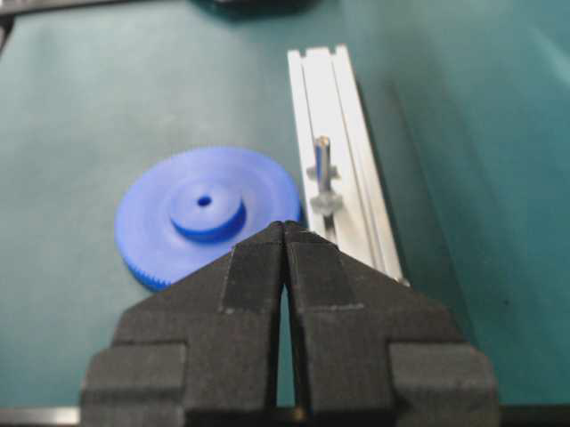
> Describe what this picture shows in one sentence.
A dark gripper is seen over a dull green surface holding a blue toothed wheel and a pale grooved rail with a metal bolt standing in it.
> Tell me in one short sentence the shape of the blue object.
It is a round disc with fine teeth along its edge and a raised round hub.
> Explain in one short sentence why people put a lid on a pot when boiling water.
A lid traps heat, so the water boils sooner.
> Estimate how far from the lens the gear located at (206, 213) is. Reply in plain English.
Relative to the camera, the gear located at (206, 213) sits at a depth of 16.7 in.
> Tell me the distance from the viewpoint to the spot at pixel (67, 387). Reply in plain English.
The camera is separated from the spot at pixel (67, 387) by 14.7 in.
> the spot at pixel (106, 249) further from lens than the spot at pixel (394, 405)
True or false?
True.
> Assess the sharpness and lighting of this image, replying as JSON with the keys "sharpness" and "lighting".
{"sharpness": "slightly soft", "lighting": "adequate"}
